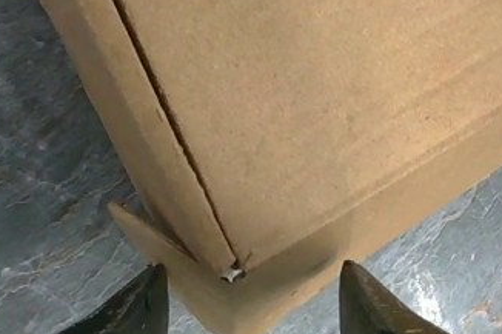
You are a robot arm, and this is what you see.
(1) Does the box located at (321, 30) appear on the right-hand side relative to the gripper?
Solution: yep
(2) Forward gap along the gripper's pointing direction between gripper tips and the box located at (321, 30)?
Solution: 17 mm
